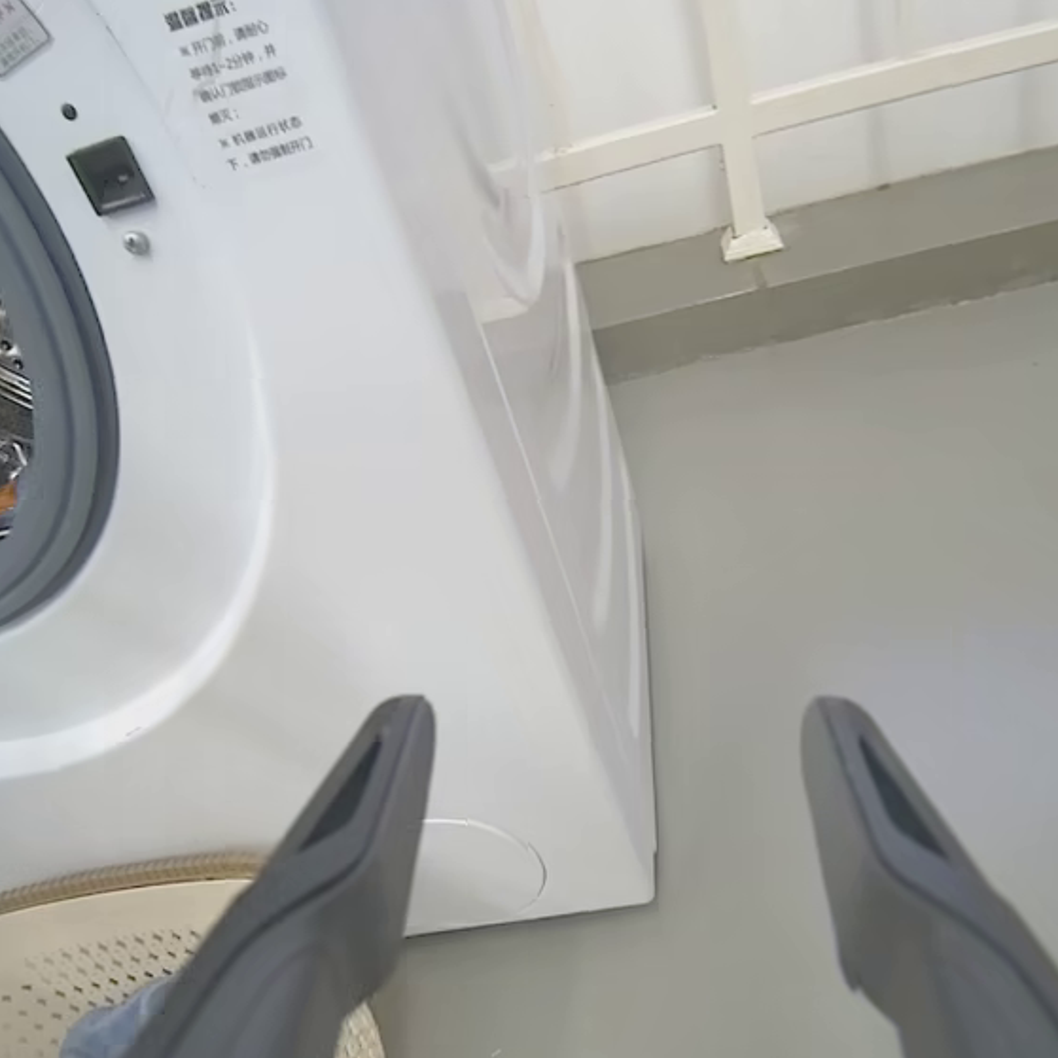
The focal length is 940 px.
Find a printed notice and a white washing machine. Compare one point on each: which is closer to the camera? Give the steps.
Printed notice: at (248, 99), depth: about 27.7 cm
White washing machine: at (46, 175), depth: about 30.7 cm
Depths: 27.7 < 30.7
Answer: printed notice
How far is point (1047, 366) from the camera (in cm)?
91.1
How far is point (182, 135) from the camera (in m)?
0.283
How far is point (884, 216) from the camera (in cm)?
111.6
